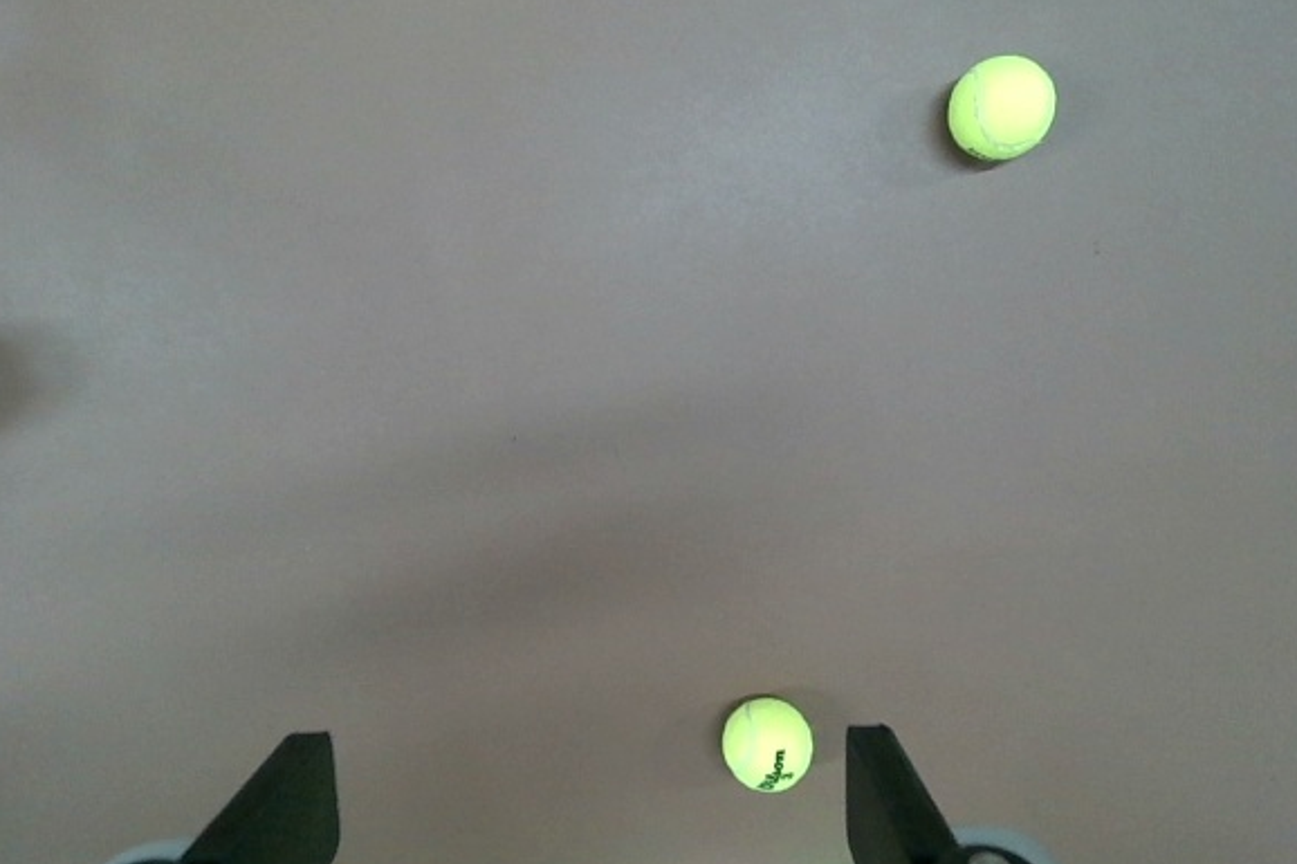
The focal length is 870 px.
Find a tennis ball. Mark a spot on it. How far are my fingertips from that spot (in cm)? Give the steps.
Where the fingertips would meet: at (592, 741), depth ≈ 16.4 cm
Tennis ball: at (766, 734), depth ≈ 64.7 cm
Ahead = object depth - fingertip depth = 64.7 - 16.4 = 48.3 cm
Right of the fingertips ≈ 9.8 cm
Down from the fingertips ≈ 17.1 cm
Straight-line distance = √(ahead² + right² + down²) = √(48.3² + 9.8² + 17.1²) = 52.2 cm
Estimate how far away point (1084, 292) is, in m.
0.62
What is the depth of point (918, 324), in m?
0.63
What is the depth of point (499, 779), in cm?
70.6
